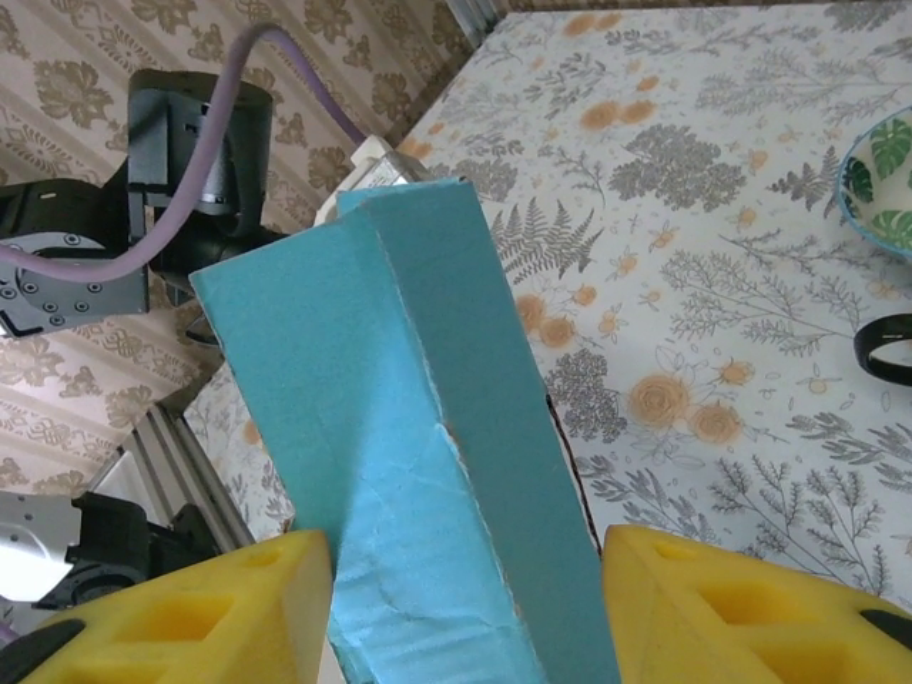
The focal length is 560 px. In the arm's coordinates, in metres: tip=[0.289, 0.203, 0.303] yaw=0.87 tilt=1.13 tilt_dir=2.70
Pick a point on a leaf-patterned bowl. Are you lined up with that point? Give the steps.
Leaf-patterned bowl: pixel (875, 174)
Where the gripper would land, going straight down: (467, 553)
Error right in the image ~ 0.172 m
Error up in the image ~ 0.266 m
Image right, in the arm's axes = (cos(yaw), sin(yaw)) = (cos(0.87), sin(0.87)) = (0.645, 0.764)
Image up, in the arm's axes = (-sin(yaw), cos(yaw)) = (-0.764, 0.645)
Move = error right * image right + error up * image up = 0.172 * (0.645, 0.764) + 0.266 * (-0.764, 0.645) = (-0.092, 0.303) m
Goal = tip + move = (0.289, 0.203) + (-0.092, 0.303) = (0.197, 0.506) m
Distance to move = sqrt((-0.092)**2 + 0.303**2) = 0.317 m
Lined up (within 0.02 m)? 0.317 >= 0.02, so no
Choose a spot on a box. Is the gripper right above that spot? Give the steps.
Box: pixel (375, 345)
Where the gripper would land, going straight down: (467, 553)
Error right in the image ~ 0.002 m
Error up in the image ~ 0.024 m
Image right, in the arm's axes = (cos(yaw), sin(yaw)) = (cos(0.87), sin(0.87)) = (0.645, 0.764)
Image up, in the arm's axes = (-sin(yaw), cos(yaw)) = (-0.764, 0.645)
Move = error right * image right + error up * image up = 0.002 * (0.645, 0.764) + 0.024 * (-0.764, 0.645) = (-0.017, 0.017) m
Goal = tip + move = (0.289, 0.203) + (-0.017, 0.017) = (0.272, 0.220) m
Distance to move = sqrt((-0.017)**2 + 0.017**2) = 0.024 m
Lined up (within 0.02 m)? 0.024 >= 0.02, so no
